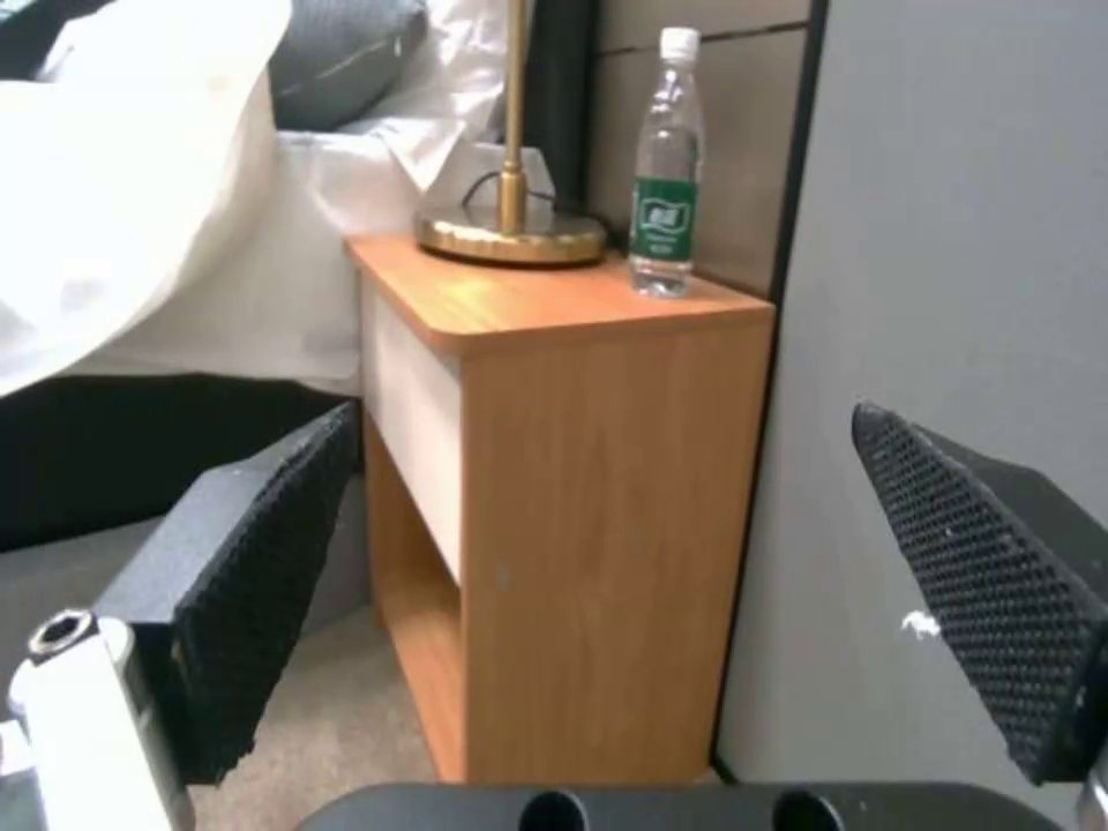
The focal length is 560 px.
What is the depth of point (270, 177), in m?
0.67
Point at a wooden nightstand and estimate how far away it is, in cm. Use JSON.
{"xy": [578, 462], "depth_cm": 47.8}
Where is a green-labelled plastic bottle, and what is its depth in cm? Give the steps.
Pixel: (664, 174)
Edges: (637, 158), (702, 163)
Size in pixels = √((702 − 637)² + (163 − 158)²) = 65 px
Physical size ≈ 5.7 cm
Depth = focal length × physical size / size in pixels = 560 × 5.7 / 65 = 49.1 cm
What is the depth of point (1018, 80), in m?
0.34
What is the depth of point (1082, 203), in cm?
31.9
